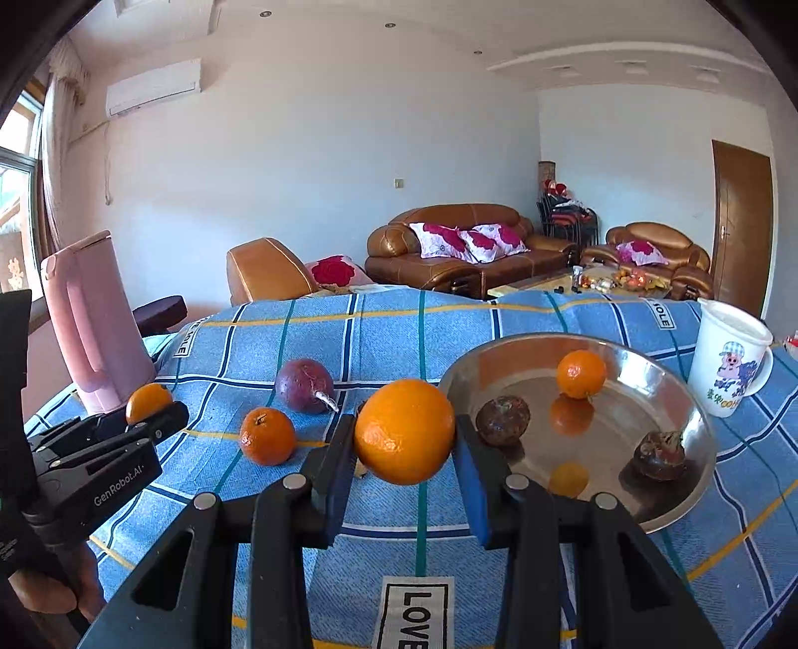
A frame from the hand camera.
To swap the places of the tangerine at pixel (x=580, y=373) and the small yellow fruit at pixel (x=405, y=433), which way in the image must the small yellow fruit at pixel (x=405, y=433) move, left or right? right
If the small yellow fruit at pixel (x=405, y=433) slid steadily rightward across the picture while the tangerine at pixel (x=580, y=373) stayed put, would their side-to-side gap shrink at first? yes
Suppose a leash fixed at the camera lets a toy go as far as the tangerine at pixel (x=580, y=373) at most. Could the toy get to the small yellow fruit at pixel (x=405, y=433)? yes
